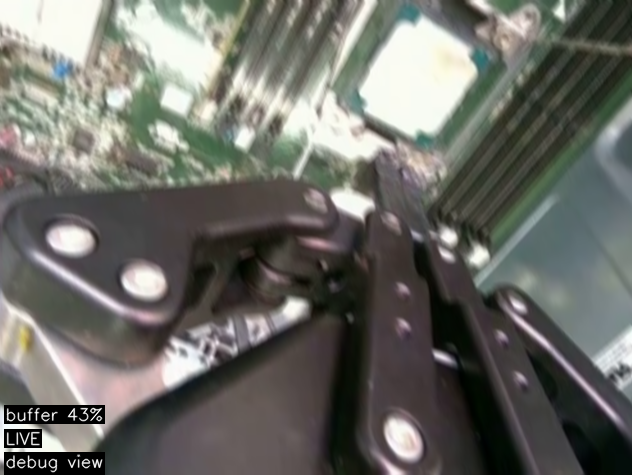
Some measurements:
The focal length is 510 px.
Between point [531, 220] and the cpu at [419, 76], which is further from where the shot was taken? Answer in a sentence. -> Point [531, 220] is more distant.
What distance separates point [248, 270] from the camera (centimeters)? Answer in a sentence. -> The depth is 11 centimeters.
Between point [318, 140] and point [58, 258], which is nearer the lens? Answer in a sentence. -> Pretty sure it's point [58, 258].
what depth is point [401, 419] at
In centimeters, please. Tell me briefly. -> 6 centimeters from the camera.
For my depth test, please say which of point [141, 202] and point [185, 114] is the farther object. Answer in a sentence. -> Point [185, 114] is further away.
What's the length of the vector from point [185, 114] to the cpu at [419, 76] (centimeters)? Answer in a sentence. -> I get 12 centimeters.
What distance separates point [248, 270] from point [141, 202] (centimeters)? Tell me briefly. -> Roughly 3 centimeters in a straight line.
